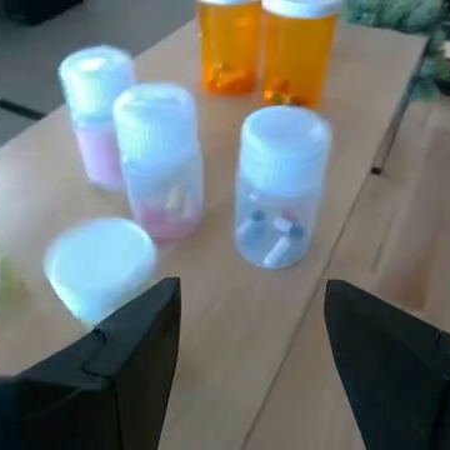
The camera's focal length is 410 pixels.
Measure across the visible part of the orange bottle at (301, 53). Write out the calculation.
Real size: about 3.8 cm
Edges: (265, 53), (329, 53)
Apparent size = 329 - 265 = 64 px
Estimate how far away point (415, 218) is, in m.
0.398
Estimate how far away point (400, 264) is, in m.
0.359
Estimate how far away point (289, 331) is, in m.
0.155
